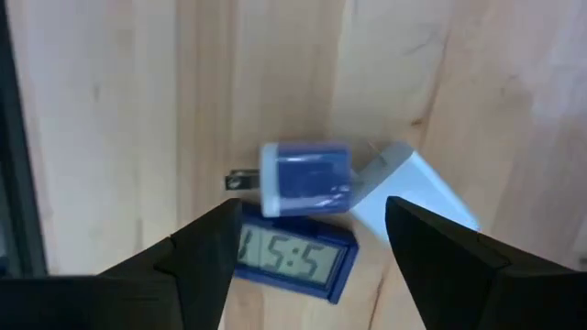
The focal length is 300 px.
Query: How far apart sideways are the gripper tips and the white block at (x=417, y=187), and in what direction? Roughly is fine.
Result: 4 centimeters to the right
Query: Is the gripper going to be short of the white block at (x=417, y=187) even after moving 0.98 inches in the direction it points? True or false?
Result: false
